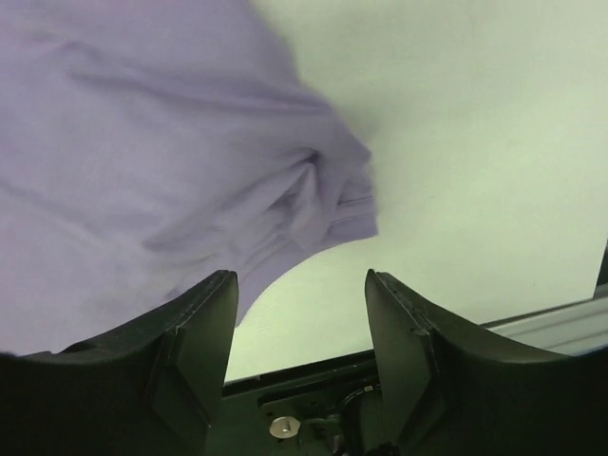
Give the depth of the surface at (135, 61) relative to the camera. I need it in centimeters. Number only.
20.3
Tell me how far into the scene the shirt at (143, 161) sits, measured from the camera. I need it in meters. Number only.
0.228
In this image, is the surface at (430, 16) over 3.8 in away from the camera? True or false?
True.
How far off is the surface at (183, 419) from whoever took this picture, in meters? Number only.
0.084
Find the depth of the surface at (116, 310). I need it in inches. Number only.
10.7
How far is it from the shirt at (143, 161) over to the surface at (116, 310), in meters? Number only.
0.117
